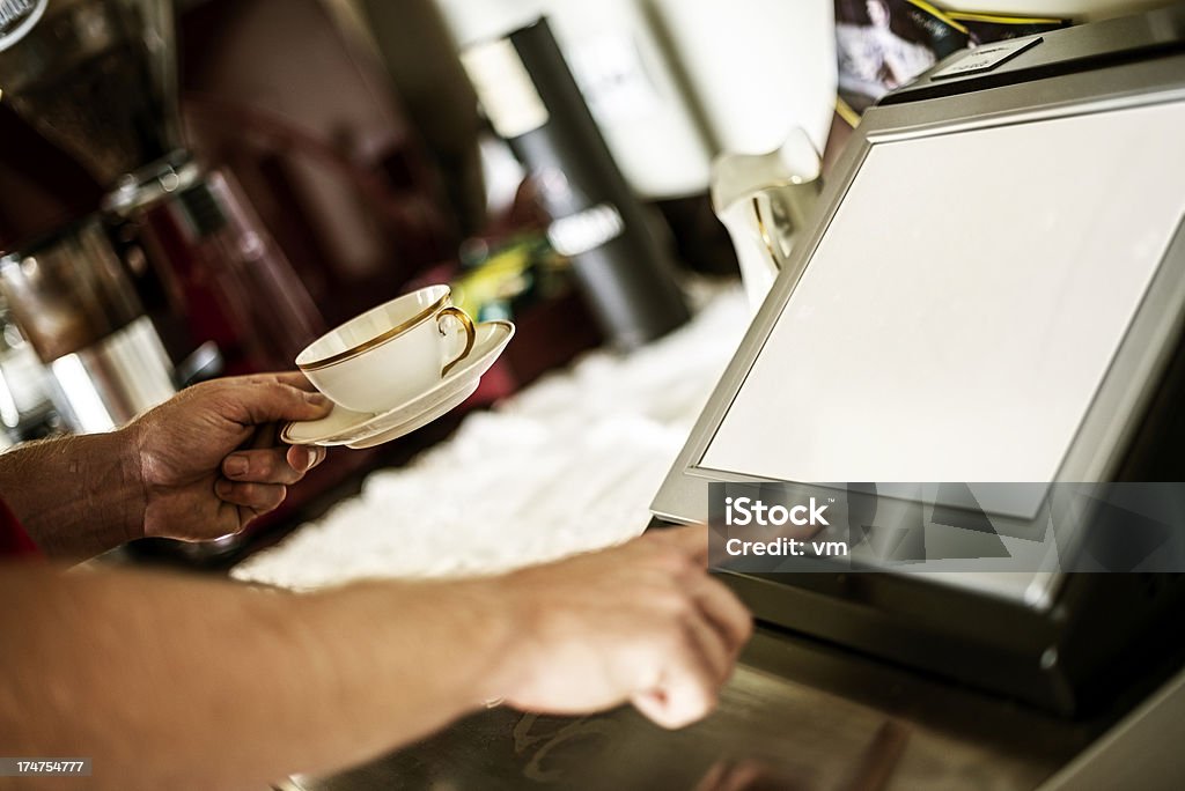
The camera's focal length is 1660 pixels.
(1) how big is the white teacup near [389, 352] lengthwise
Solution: roughly 0.097 m
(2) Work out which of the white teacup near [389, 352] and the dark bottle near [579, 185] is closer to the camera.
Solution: the white teacup
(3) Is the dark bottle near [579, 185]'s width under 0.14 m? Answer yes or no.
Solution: yes
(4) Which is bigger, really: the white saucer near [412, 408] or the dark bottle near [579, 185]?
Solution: the dark bottle
